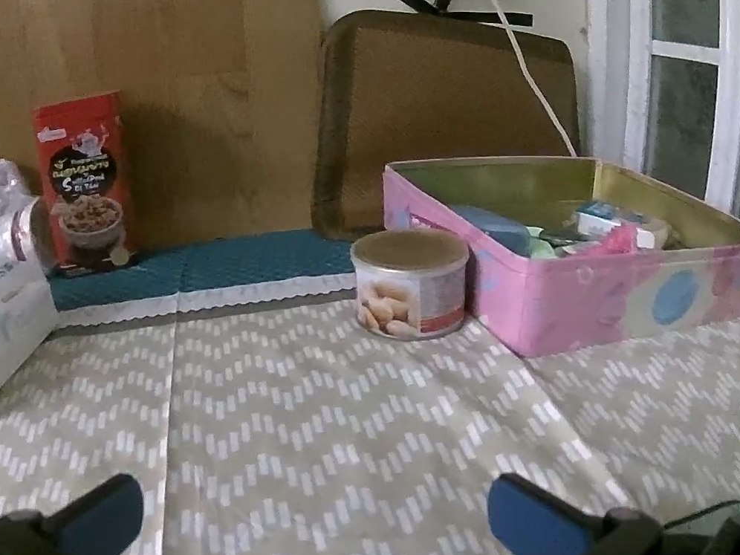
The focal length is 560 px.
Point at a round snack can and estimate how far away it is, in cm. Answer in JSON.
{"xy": [410, 273], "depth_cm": 35.5}
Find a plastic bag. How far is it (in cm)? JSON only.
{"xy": [5, 223], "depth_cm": 51.3}
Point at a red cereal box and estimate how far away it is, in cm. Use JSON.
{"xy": [79, 136], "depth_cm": 47.4}
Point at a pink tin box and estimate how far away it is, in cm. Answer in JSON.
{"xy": [546, 307], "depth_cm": 33.6}
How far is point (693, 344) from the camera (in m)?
0.351
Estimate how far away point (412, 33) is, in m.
0.579
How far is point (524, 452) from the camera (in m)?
0.272
